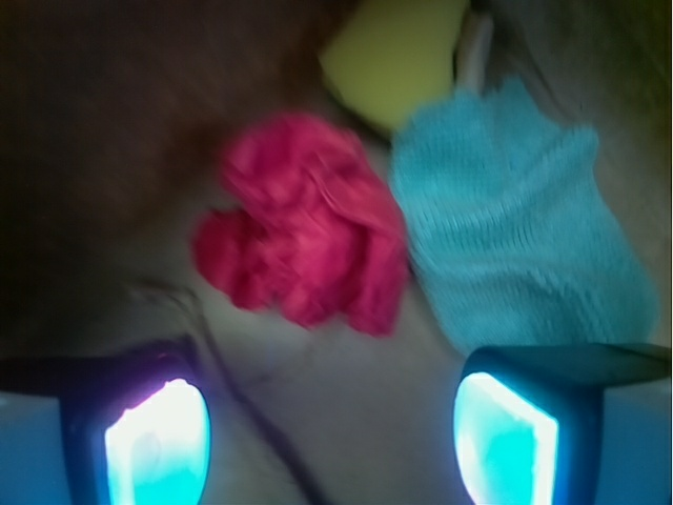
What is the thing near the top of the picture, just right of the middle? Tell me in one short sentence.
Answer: It is a plain, blocky object in a yellowish-green colour.
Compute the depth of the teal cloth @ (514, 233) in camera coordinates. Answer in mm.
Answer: 109
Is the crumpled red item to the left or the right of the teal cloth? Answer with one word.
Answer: Left
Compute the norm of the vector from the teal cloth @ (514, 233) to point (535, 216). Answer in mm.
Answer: 9
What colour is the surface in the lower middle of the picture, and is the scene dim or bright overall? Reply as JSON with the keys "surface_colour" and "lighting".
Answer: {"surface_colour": "grey", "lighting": "dim"}
